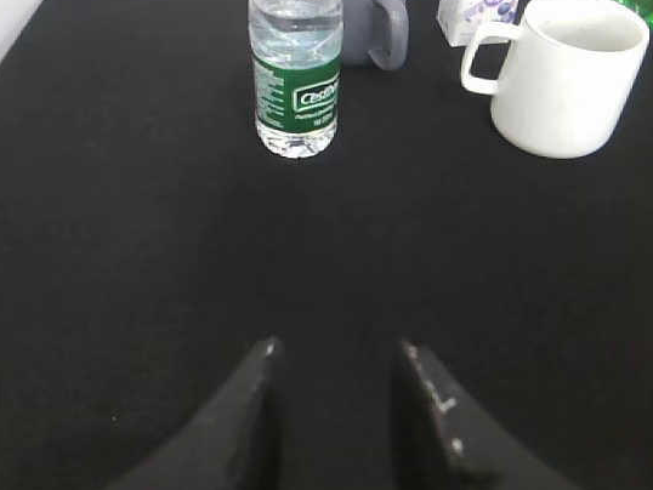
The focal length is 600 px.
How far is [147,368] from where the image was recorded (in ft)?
1.030

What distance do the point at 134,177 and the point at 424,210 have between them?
197mm

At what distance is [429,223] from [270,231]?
0.103m

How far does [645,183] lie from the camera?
418 millimetres

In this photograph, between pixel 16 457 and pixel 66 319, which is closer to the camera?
pixel 16 457

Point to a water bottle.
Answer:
(295,56)

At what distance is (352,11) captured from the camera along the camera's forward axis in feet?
1.511

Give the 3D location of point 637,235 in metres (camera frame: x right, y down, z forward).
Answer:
(0.200, -0.006, 0.387)

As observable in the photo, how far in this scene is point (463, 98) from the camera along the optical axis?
0.477 m

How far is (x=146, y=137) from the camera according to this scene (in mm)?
432

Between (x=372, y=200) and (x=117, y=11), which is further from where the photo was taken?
(x=117, y=11)

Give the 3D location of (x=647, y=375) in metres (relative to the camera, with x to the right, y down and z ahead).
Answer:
(0.170, 0.069, 0.322)

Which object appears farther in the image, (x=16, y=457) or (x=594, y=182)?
(x=594, y=182)

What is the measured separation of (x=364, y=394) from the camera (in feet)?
1.012

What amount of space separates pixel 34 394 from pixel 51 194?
0.473ft

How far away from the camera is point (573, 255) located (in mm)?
374

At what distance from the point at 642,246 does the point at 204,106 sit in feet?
1.058

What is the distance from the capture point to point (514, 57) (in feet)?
1.367
